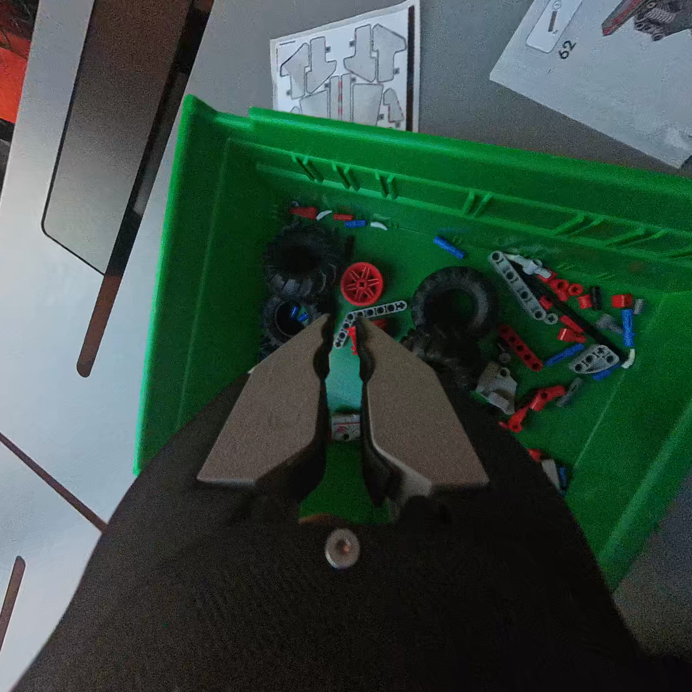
Prompt: For this image, determine the depth of point <235, 177>.
Response: Point <235, 177> is at a depth of 6.8 inches.

Prompt: At what distance from the camera does point <556, 129> appear?
Response: The depth of point <556, 129> is 7.2 inches.

Prompt: I'd like the distance from the camera to point <334, 204>.
Response: From the lens, point <334, 204> is about 8.1 inches away.

Prompt: Find the distance between point <304, 73> and the camera.
Response: From the viewpoint of this photo, point <304, 73> is 8.5 inches away.

Prompt: Assess if point <307, 121> is at a larger distance from the camera than point <260, 63>.
Response: no

